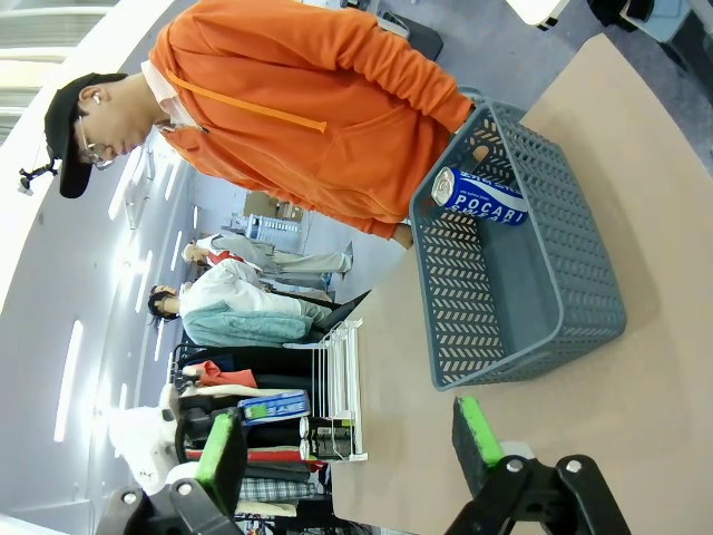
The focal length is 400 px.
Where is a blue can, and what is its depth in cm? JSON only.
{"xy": [461, 192], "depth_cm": 48.9}
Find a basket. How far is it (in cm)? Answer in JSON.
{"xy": [520, 300], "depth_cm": 52.7}
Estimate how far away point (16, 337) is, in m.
2.147
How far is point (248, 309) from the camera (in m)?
2.176
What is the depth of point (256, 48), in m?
0.544
